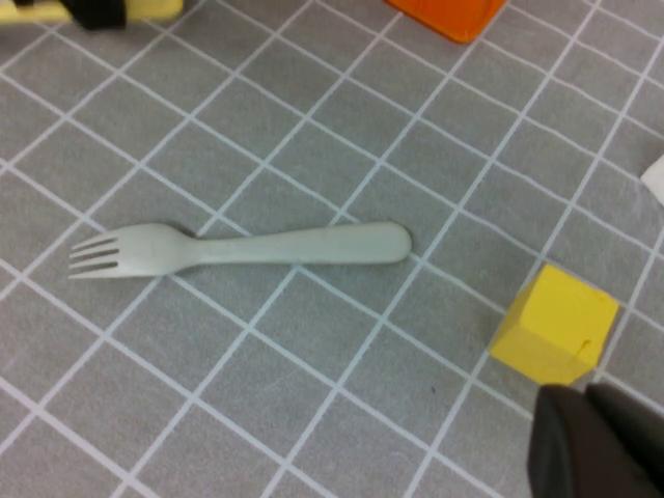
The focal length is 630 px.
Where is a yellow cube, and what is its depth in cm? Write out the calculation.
Position in the image: (555, 323)
Edges: (530, 379), (581, 281)
Size in pixels = sqrt((581 - 530)**2 + (379 - 281)**2) = 110 px
Real size ~ 4.9 cm
Depth = focal length * real size / size in pixels = 630 * 4.9 / 110 = 28.1 cm
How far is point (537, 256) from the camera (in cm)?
31.6
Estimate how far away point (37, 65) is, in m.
0.330
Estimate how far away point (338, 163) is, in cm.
32.6
